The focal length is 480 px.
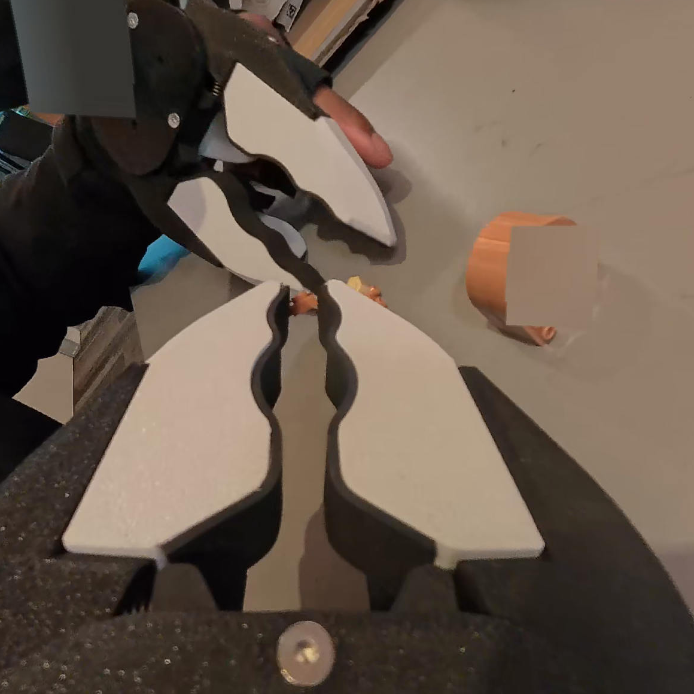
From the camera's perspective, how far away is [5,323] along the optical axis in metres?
0.348

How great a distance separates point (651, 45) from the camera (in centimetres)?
16.9

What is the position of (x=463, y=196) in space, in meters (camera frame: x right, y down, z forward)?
(0.046, -0.063, 0.198)

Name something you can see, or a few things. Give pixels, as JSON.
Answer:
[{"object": "small orange plate", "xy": [305, 302]}, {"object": "assembly", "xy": [367, 289]}]

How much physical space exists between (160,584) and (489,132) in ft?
0.673

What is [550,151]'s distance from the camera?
0.179 m

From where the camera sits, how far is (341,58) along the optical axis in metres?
0.329

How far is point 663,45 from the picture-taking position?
0.167 meters

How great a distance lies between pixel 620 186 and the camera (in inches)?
6.17

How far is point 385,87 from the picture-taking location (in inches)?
10.74

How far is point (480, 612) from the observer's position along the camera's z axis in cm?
6.2

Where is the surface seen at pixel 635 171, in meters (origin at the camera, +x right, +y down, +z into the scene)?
(0.088, -0.056, 0.155)
